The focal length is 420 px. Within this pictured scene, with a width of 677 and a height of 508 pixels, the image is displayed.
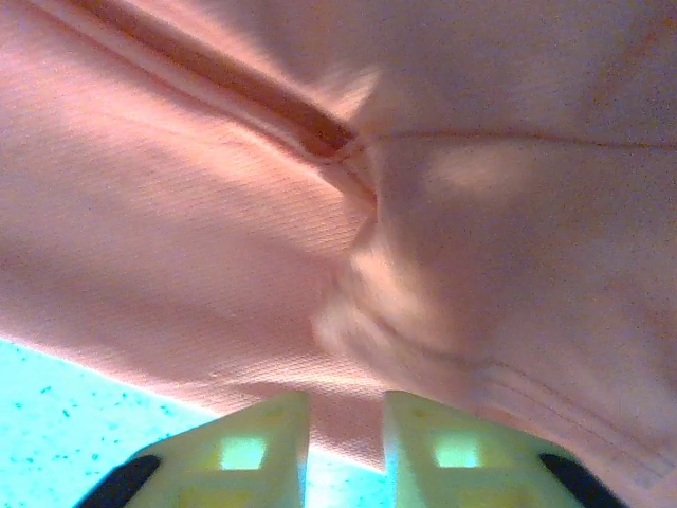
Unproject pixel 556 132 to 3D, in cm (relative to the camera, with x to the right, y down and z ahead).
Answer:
(6.4, -3.7, 12.0)

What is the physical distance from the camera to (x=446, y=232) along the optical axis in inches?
4.84

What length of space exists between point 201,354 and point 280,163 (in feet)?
0.24

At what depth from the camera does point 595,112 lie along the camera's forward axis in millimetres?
119

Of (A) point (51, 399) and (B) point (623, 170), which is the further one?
(A) point (51, 399)

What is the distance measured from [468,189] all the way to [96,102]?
0.354 feet

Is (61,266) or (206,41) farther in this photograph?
(61,266)

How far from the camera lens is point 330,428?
159mm

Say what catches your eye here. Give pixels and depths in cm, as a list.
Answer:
- t-shirt [212,234]: 13.0 cm

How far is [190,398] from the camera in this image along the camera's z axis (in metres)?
0.15

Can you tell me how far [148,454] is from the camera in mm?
64

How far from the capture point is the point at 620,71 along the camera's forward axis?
115mm

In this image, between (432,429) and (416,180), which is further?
(416,180)

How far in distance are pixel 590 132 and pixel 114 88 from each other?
0.14 metres

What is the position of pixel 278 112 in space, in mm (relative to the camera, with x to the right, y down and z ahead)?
(-17, -40, 115)

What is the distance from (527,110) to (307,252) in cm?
7.7

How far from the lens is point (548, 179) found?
0.12 metres

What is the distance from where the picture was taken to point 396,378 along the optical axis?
0.464ft
